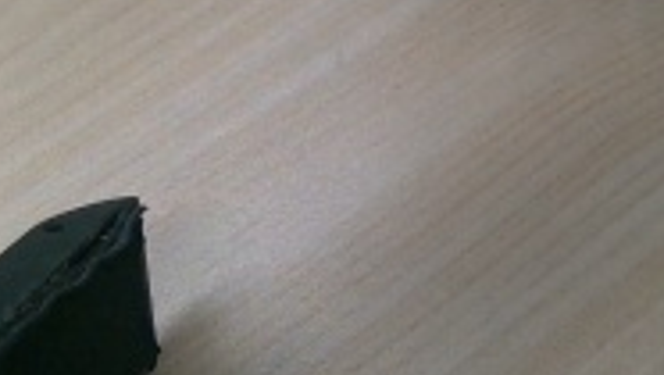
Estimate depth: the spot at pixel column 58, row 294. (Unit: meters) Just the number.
0.07

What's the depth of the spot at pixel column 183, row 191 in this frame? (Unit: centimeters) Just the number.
12

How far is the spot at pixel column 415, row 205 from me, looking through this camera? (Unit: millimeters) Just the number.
115

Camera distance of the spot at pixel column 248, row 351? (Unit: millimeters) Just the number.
107

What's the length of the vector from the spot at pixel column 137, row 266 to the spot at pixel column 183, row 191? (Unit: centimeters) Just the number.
3

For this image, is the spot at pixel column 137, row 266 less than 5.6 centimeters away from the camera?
No

